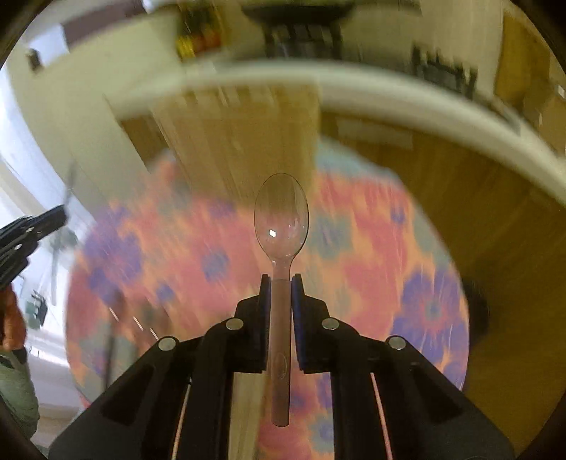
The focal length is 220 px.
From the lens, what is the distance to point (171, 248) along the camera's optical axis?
254mm

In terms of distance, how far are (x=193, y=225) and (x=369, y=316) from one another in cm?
23.8

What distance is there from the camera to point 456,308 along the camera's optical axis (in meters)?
0.186

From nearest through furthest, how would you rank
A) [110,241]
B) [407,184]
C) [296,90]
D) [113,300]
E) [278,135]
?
1. [296,90]
2. [278,135]
3. [113,300]
4. [110,241]
5. [407,184]

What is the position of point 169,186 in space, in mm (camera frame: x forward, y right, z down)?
(314, -181, -71)

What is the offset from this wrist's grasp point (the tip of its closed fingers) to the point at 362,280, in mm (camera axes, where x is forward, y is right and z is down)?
(90, 86, 18)

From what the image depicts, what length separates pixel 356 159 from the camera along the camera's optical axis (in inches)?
12.39

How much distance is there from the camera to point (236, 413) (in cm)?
15.3

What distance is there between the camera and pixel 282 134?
0.188m

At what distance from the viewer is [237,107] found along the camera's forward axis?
172 mm

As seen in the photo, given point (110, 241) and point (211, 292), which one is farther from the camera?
point (110, 241)

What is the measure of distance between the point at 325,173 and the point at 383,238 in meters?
0.124

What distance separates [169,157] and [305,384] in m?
0.412

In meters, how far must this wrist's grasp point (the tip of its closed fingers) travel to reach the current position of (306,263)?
0.108

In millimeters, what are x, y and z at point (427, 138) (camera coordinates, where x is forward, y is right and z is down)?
(319, 278, -174)

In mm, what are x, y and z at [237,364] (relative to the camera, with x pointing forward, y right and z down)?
(64, -16, 47)

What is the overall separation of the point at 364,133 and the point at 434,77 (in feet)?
0.939

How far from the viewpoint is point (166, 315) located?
0.686 feet

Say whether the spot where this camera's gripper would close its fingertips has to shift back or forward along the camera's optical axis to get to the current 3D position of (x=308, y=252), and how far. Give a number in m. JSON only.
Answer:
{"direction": "forward", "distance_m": 0.112}

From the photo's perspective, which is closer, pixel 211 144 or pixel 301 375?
pixel 301 375

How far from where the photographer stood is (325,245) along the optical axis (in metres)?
0.244

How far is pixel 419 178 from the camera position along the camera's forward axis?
0.404m

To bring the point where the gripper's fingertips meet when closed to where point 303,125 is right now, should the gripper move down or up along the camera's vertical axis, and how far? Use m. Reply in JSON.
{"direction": "up", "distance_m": 0.128}

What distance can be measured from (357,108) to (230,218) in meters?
0.285

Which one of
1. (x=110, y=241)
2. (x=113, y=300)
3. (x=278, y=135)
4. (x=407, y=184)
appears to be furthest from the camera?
(x=407, y=184)

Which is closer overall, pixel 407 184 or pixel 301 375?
pixel 301 375

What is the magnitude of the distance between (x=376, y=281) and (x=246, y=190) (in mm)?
194
